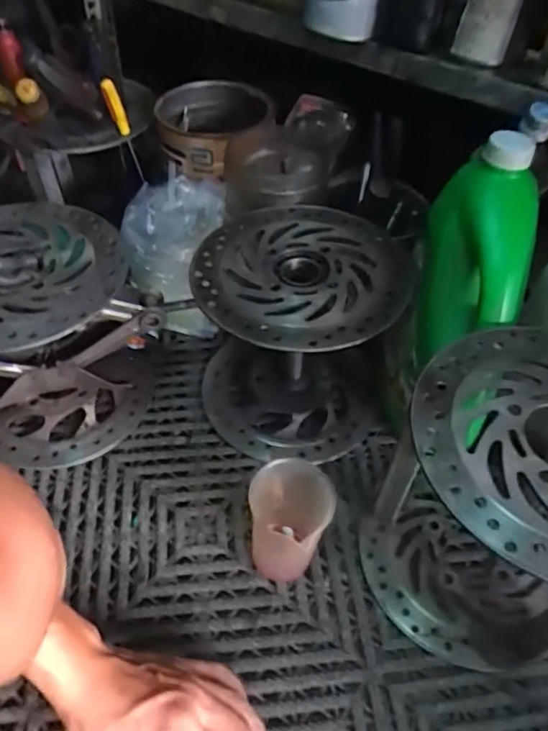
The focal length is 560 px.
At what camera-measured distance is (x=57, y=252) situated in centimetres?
56.6

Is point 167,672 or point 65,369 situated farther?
point 65,369

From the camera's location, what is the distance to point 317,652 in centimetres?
51.1

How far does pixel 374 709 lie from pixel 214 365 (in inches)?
16.23

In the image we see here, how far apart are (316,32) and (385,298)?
420 millimetres

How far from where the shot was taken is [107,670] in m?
0.41

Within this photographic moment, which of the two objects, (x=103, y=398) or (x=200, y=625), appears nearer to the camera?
(x=200, y=625)

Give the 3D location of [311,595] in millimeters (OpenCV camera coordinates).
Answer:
(36, 222, 542)

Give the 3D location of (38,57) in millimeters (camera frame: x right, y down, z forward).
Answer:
(-282, -369, 673)

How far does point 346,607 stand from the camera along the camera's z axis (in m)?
0.54

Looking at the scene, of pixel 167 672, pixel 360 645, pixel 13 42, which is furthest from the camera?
pixel 13 42

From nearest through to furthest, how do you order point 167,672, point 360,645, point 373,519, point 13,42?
point 167,672 → point 360,645 → point 373,519 → point 13,42

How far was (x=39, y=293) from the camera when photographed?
52.8cm

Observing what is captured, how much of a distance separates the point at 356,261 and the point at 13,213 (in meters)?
0.38

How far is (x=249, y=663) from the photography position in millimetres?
502

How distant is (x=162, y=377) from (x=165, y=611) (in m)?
0.29

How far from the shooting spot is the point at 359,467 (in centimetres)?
64.9

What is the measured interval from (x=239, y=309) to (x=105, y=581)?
293mm

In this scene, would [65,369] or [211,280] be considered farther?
[65,369]

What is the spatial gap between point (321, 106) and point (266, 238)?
14.48 inches

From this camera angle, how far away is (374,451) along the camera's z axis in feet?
2.16

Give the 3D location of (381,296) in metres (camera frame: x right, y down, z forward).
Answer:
(0.102, -0.066, 0.532)

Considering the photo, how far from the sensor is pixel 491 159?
0.48 metres
